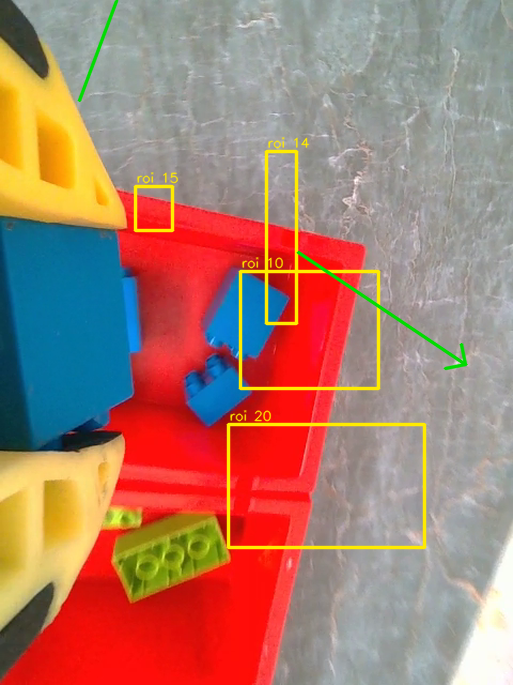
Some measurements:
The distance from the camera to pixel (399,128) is twenty-six centimetres.
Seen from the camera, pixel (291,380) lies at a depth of twenty-two centimetres.
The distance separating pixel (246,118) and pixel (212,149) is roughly three centimetres.
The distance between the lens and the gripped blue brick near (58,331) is seven centimetres.
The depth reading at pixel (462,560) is thirty-three centimetres.
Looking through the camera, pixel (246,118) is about twenty-four centimetres away.
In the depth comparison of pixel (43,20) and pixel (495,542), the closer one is pixel (43,20).
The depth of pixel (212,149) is twenty-four centimetres.
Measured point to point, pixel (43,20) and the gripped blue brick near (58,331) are twenty-two centimetres apart.
